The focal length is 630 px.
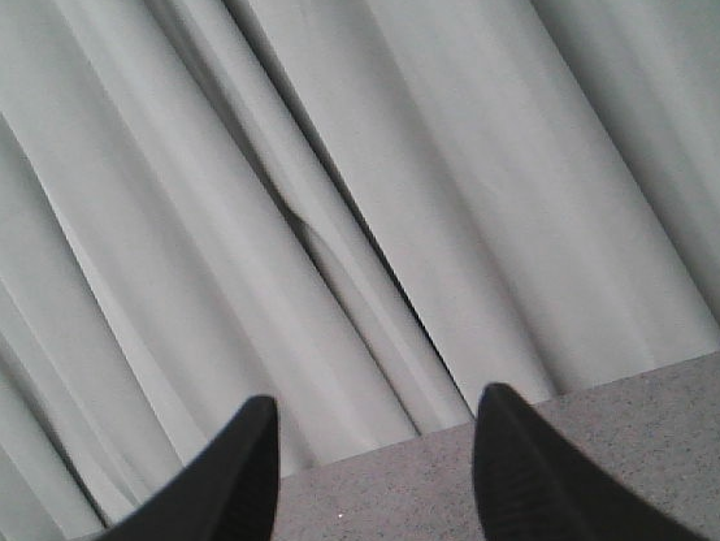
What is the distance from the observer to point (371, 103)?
0.644m

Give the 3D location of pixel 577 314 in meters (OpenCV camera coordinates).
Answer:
(0.220, 0.044, 0.638)

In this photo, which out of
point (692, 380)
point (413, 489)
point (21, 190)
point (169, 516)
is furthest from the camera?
point (21, 190)

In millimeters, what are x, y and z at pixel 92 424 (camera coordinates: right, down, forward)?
(-375, 216, 916)

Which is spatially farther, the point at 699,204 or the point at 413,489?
the point at 413,489

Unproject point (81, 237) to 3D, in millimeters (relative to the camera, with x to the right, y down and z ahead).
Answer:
(-349, -42, 812)

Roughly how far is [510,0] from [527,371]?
0.359 metres

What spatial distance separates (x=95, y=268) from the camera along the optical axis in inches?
32.46

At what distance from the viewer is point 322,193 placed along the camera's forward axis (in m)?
0.689

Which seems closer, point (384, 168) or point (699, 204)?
point (699, 204)

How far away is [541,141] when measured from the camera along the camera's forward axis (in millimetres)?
578

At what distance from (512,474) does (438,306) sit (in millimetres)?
582

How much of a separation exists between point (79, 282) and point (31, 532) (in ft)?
1.570

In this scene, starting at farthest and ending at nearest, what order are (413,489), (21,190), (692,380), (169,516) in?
(21,190) > (413,489) > (692,380) > (169,516)

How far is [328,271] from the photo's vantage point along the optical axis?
2.436ft

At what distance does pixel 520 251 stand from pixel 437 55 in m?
0.214

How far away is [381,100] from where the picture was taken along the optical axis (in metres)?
0.646

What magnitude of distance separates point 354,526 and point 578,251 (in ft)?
1.124

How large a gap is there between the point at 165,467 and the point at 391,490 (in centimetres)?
41.8

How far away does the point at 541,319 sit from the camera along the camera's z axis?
661 millimetres

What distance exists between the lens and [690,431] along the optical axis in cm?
48.8

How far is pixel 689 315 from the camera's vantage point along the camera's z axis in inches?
22.68
